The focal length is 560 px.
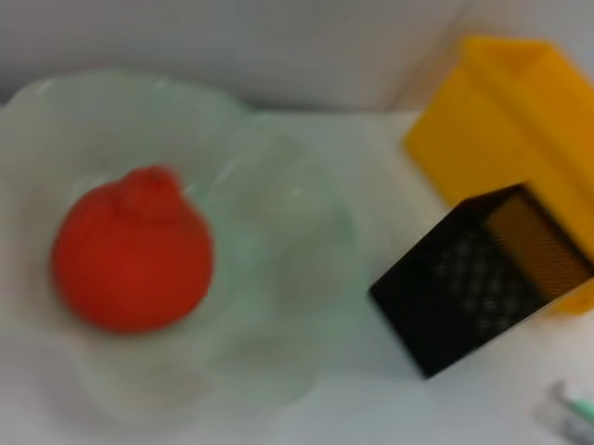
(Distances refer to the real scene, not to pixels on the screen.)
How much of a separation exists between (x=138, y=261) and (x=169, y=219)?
0.03 meters

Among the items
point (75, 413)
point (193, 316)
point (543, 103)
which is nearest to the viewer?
point (75, 413)

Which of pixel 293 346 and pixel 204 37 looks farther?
pixel 204 37

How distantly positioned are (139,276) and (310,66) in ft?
0.84

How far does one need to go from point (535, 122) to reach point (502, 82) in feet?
0.13

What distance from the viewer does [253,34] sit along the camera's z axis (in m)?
0.40

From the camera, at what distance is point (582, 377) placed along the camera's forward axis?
0.46 m

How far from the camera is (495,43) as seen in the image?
476 millimetres

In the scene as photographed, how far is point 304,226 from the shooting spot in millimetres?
363

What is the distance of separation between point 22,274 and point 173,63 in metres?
0.18

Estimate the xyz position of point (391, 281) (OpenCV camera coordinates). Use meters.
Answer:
(0.064, 0.036, 0.363)

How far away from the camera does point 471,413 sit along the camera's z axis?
37.9 cm

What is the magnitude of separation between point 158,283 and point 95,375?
53mm

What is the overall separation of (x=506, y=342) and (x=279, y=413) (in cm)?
21.4

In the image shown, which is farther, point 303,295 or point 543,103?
point 543,103

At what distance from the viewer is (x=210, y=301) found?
0.33 meters

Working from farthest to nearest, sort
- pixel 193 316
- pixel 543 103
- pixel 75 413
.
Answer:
1. pixel 543 103
2. pixel 193 316
3. pixel 75 413

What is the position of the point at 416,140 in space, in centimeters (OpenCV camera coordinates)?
(11.1, -7.5, 50.3)

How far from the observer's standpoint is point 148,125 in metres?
0.35

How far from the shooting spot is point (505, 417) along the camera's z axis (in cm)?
39.1

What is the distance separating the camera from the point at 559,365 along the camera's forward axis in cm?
45.3

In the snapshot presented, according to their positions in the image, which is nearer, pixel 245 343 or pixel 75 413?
pixel 75 413

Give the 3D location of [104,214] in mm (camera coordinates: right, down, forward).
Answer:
(-88, -5, 268)
